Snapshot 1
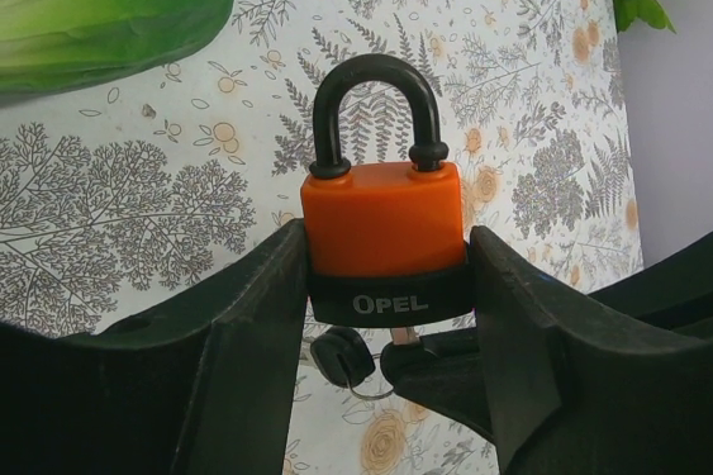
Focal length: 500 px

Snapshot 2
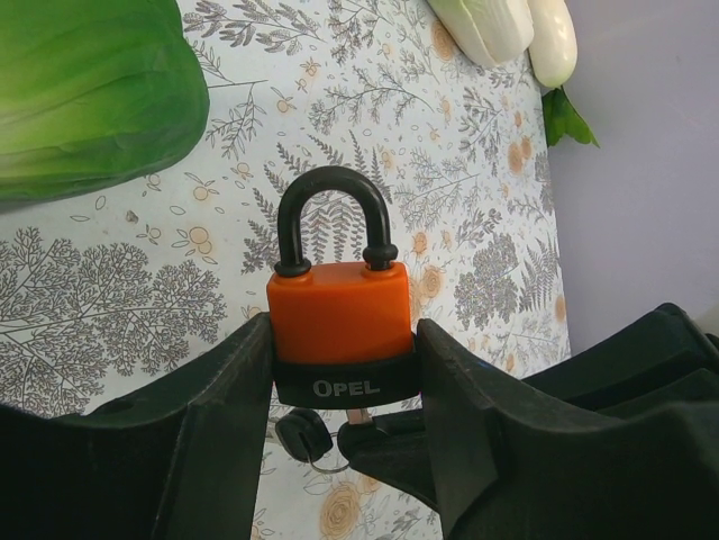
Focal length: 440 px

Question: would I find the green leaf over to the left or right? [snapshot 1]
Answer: Right.

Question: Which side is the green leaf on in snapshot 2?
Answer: Right.

